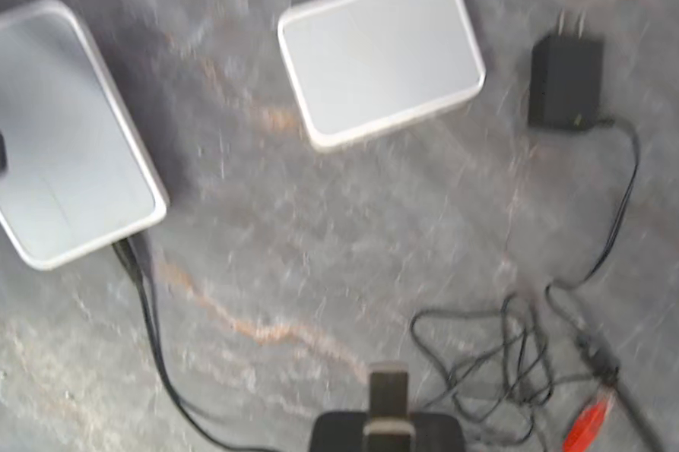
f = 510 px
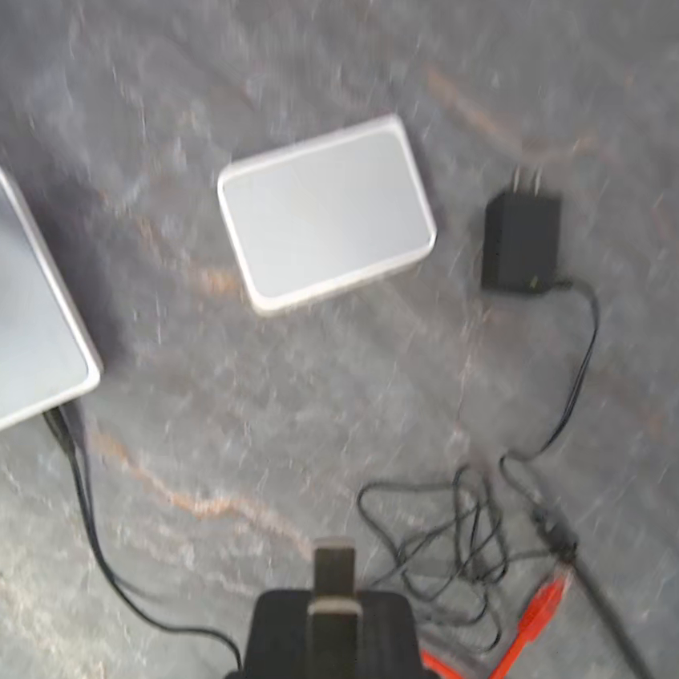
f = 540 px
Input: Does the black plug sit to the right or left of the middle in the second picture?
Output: Right.
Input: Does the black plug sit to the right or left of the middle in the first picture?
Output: Right.
